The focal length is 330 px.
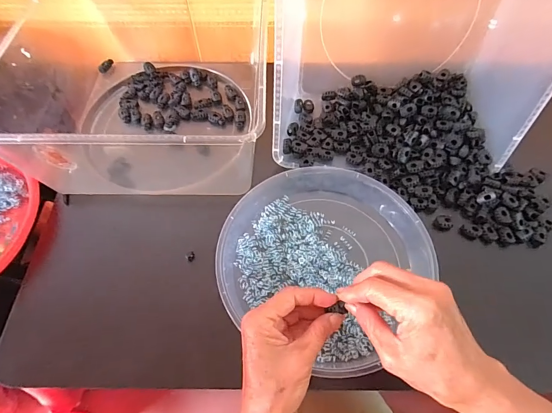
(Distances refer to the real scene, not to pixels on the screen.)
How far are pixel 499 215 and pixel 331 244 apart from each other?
21.2 centimetres

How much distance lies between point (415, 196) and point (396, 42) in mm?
231

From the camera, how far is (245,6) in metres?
0.502

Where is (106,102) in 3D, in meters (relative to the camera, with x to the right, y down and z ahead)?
(-0.265, -0.163, 0.523)

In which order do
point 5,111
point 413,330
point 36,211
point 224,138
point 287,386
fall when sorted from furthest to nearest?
point 36,211 → point 5,111 → point 224,138 → point 287,386 → point 413,330

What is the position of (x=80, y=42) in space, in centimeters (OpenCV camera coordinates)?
(-31.1, -26.1, 53.0)

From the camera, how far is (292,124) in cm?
48.9

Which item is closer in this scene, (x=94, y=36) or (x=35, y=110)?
(x=35, y=110)

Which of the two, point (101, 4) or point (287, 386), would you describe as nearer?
point (287, 386)

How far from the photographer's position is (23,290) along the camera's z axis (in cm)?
38.4

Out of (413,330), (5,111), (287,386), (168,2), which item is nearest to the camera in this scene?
(413,330)

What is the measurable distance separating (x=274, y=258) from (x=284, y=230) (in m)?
0.039

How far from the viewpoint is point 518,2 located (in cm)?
39.4

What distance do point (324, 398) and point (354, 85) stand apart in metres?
0.464

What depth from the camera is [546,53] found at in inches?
14.03

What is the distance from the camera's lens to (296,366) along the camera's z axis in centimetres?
26.0

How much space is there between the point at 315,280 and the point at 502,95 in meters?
0.335

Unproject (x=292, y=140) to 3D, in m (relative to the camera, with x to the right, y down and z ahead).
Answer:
(0.024, -0.094, 0.474)

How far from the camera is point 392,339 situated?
24.9cm

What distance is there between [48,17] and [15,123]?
206mm

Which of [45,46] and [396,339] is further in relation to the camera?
[45,46]

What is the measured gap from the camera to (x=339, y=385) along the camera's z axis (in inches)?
13.95

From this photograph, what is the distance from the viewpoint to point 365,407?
0.473 m
